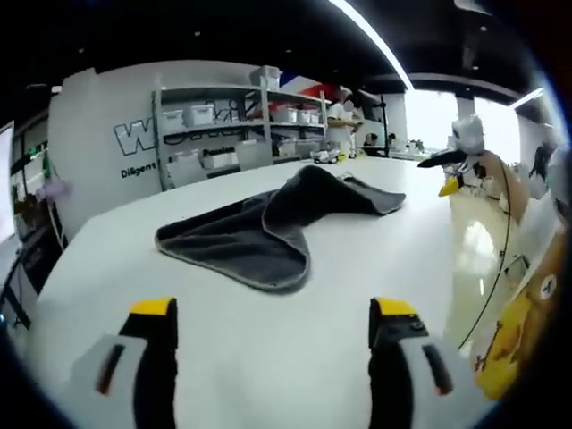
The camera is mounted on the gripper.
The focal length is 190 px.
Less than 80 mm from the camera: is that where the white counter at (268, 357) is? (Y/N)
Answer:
N
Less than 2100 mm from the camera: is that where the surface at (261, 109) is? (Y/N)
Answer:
N
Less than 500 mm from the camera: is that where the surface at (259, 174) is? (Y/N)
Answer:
N
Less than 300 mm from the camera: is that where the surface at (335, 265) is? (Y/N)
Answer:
Y
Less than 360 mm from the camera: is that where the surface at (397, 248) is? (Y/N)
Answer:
Y
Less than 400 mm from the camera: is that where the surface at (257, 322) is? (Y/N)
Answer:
Y
